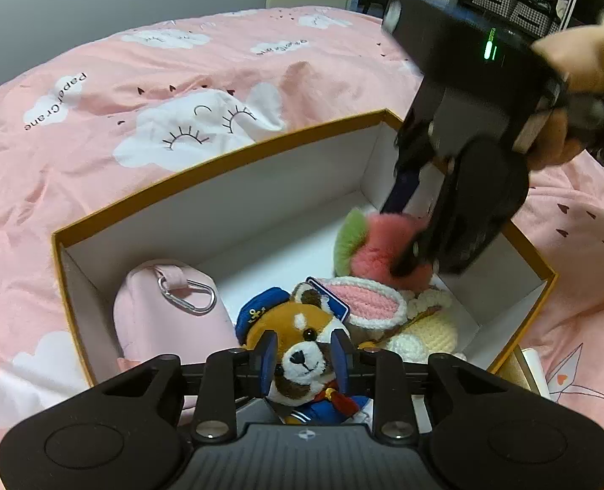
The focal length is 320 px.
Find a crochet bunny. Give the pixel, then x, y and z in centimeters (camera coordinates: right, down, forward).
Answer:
(414, 331), at (7.4, 5.7, 19.4)

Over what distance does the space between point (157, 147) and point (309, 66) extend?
0.220 metres

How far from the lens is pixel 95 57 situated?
512mm

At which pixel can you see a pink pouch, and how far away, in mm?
(156, 318), 204 mm

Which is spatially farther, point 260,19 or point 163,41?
point 260,19

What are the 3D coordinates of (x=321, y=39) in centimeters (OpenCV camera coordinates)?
(5.1, -57.9, 74.9)

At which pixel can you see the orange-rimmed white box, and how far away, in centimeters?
[221,161], 20.8 centimeters

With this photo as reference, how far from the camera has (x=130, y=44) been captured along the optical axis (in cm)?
55.6

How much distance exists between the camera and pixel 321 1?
1869mm

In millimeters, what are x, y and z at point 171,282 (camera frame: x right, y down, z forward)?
(-98, 27, 223)

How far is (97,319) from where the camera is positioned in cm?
17.8

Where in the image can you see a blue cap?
(261, 309)

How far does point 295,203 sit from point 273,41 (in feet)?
2.159

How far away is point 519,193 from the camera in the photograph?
11.5cm

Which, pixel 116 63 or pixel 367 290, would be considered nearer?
pixel 367 290

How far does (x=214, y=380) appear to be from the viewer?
0.081 m

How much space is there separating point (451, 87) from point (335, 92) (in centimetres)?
30.5

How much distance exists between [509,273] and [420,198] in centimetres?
10.6

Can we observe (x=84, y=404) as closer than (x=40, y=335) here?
Yes

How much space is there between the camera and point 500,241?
0.741 ft

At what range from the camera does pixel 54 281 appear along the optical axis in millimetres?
204
